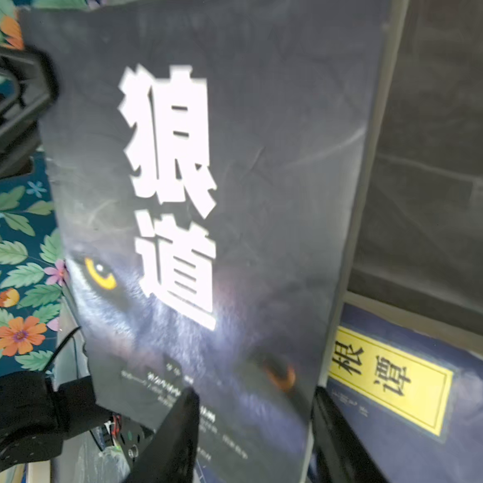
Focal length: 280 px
To line up on the cover at (206, 129), the camera view shows the gripper should go up.
The estimated depth of the cover at (206, 129) from the camera is 92 millimetres.
The horizontal offset in the image from the tool tip to the cover at (206, 129) is 13 millimetres to the left.
